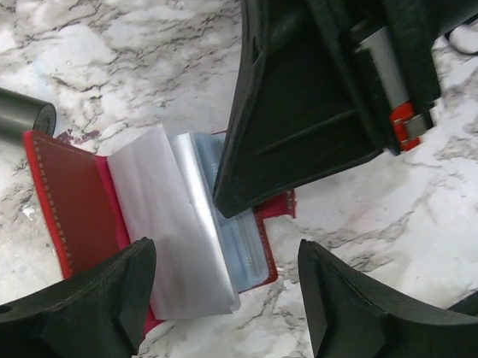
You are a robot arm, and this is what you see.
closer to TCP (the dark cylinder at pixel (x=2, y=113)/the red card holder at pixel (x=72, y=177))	the red card holder
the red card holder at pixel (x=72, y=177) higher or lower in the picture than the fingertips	higher
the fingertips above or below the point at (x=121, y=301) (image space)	above
